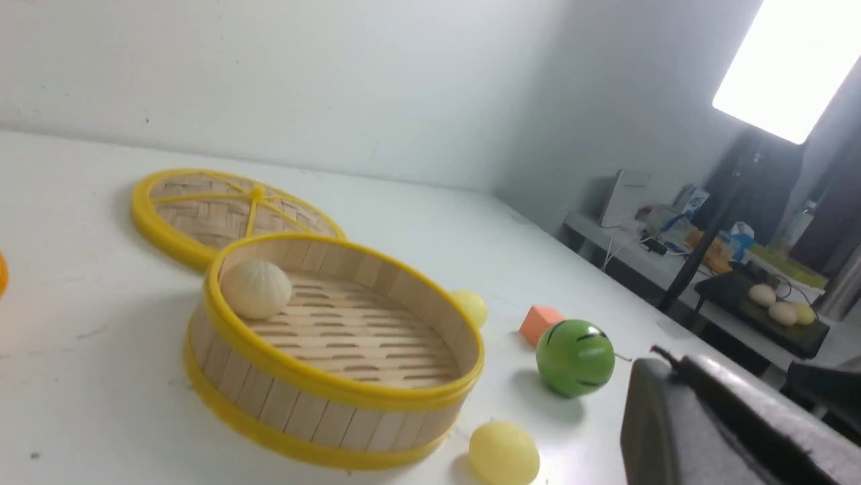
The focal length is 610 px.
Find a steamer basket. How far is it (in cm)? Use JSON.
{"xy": [339, 379], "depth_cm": 37.9}
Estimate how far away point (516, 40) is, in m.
1.071
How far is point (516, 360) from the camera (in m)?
0.650
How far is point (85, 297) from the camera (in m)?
0.452
